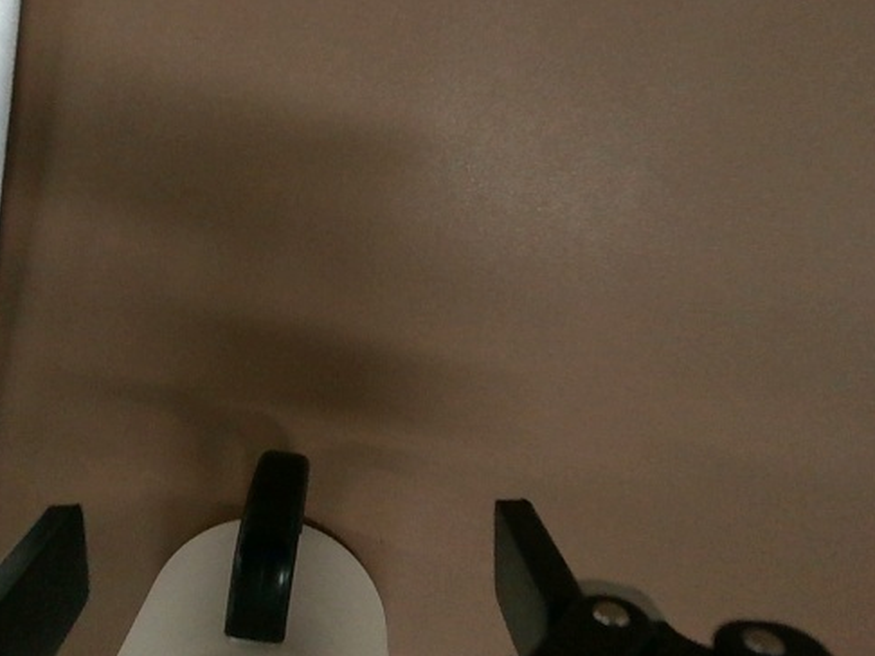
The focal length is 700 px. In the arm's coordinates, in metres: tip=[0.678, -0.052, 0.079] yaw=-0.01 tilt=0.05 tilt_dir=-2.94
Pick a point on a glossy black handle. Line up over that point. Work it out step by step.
Glossy black handle: pixel (267, 564)
Where the gripper would land: (315, 398)
Error right in the picture ≈ -0.009 m
Error up in the picture ≈ -0.025 m
Picture right, in the arm's axes = (cos(yaw), sin(yaw)) = (cos(-0.01), sin(-0.01)) = (1.000, -0.010)
Picture up, in the arm's axes = (-sin(yaw), cos(yaw)) = (0.010, 1.000)
Move = error right · picture right + error up · picture up = -0.009 · (1.000, -0.010) + (-0.025) · (0.010, 1.000) = (-0.009, -0.025) m
Target = tip + move = (0.678, -0.052) + (-0.009, -0.025) = (0.669, -0.077) m
Length of the move = √((-0.009)² + (-0.025)²) = 0.027 m
Lined up already (within 0.02 m)? 0.027 ≥ 0.02, so no
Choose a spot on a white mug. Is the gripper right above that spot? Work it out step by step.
White mug: pixel (252, 628)
Where the gripper would land: (315, 398)
Error right in the picture ≈ -0.013 m
Error up in the picture ≈ -0.038 m
Picture right, in the arm's axes = (cos(yaw), sin(yaw)) = (cos(-0.01), sin(-0.01)) = (1.000, -0.010)
Picture up, in the arm's axes = (-sin(yaw), cos(yaw)) = (0.010, 1.000)
Move = error right · picture right + error up · picture up = -0.013 · (1.000, -0.010) + (-0.038) · (0.010, 1.000) = (-0.013, -0.038) m
Target = tip + move = (0.678, -0.052) + (-0.013, -0.038) = (0.665, -0.090) m
Length of the move = √((-0.013)² + (-0.038)²) = 0.040 m
Lined up (within 0.02 m)? 0.040 ≥ 0.02, so no
